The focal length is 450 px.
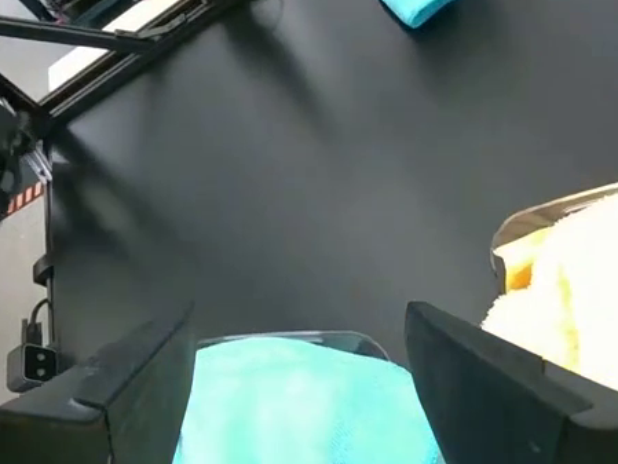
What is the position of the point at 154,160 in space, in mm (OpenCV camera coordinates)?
(-206, -95, 578)

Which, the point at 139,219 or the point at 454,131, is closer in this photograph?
the point at 454,131

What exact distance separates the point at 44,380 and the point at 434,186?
0.45m

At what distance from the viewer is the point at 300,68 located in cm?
55.4

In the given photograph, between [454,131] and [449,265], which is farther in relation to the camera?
[454,131]

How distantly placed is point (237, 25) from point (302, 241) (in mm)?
380

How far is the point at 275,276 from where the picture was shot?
43.5 cm

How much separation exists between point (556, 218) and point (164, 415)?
0.26 meters

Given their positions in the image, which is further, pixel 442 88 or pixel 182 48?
pixel 182 48

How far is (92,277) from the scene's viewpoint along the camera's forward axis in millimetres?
523

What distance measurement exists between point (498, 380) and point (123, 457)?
0.193ft

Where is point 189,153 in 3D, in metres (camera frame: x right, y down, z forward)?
(-0.153, -0.100, 0.559)

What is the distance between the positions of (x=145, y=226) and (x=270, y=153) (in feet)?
0.58

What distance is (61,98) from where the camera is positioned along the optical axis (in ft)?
2.32

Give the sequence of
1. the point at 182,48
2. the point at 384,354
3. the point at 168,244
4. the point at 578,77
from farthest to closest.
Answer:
the point at 182,48 > the point at 168,244 > the point at 578,77 > the point at 384,354

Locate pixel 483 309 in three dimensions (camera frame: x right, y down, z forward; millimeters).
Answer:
(133, 60, 357)

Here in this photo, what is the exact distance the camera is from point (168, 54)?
0.68 meters

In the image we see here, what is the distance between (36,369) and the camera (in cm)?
44.8

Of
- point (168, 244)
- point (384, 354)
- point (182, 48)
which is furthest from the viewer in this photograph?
point (182, 48)

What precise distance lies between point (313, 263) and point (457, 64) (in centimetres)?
25.4

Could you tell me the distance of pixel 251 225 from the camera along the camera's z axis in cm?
47.3

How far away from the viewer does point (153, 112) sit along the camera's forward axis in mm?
626

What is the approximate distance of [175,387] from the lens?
3.29 inches
